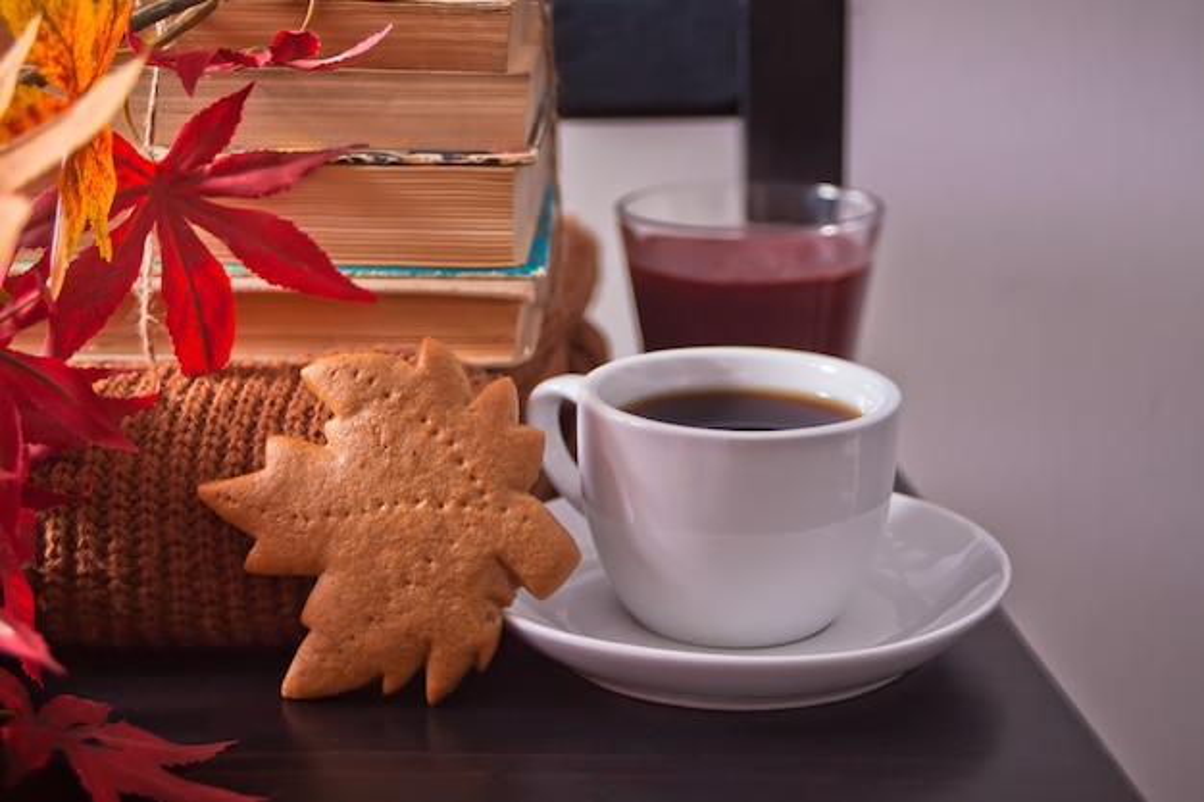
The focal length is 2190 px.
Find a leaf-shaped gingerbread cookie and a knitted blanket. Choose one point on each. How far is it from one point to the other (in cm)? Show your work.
Leaf-shaped gingerbread cookie: at (399, 522), depth ≈ 58.8 cm
Knitted blanket: at (185, 543), depth ≈ 60.4 cm
Offset across the image ≈ 6.1 cm
Depth offset = 60.4 - 58.8 = 1.6 cm
Distance = √(offset across the image² + depth offset²) = √(6.1² + 1.6²) = 6.3 cm
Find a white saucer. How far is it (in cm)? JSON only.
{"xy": [802, 672], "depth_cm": 57.0}
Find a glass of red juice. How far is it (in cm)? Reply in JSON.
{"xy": [751, 264], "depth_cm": 81.2}
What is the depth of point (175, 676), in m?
0.610
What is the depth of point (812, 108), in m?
0.959
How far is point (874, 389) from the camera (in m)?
0.628
